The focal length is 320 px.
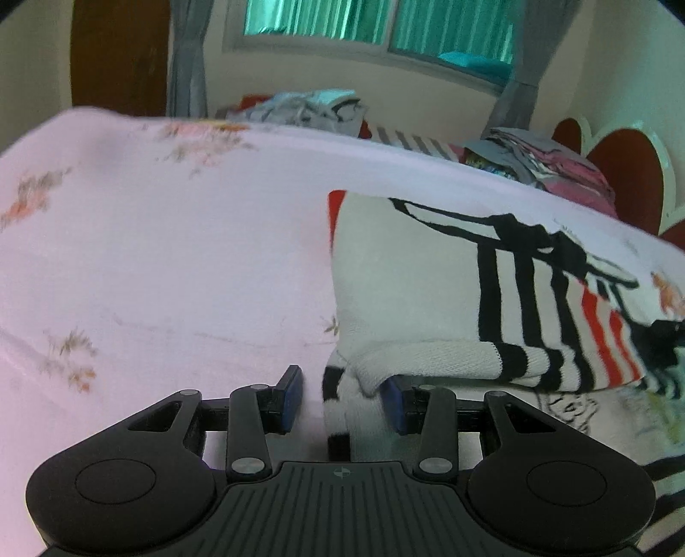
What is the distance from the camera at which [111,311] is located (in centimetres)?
16.6

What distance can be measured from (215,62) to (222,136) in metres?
1.489

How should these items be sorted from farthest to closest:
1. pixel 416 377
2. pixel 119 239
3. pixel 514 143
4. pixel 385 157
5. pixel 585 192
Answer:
pixel 514 143
pixel 585 192
pixel 385 157
pixel 119 239
pixel 416 377

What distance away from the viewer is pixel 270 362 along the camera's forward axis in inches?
6.70

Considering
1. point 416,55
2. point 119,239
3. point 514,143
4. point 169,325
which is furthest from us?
point 416,55

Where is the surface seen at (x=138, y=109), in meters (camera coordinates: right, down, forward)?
(-1.192, -1.095, 1.330)

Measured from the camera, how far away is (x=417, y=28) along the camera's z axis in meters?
1.351

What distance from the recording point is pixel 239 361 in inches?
6.53

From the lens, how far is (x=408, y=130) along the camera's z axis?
160.5 centimetres

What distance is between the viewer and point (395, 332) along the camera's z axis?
18.3 centimetres

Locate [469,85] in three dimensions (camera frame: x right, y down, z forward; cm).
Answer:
(72.6, -121.9, 143.3)

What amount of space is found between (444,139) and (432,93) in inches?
11.17

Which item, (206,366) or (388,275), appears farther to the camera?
(388,275)

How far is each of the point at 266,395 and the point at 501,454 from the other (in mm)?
74

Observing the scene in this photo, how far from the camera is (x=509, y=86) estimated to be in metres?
1.355

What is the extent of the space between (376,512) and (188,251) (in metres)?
0.222

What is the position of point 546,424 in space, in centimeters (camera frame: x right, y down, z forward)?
(5.5, 3.5, 7.0)

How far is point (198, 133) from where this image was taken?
1.235 ft

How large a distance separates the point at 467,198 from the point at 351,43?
1.543m

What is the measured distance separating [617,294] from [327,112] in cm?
122.1

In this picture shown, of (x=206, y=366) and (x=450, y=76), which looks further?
(x=450, y=76)

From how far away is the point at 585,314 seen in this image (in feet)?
0.714

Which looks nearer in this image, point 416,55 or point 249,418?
point 249,418
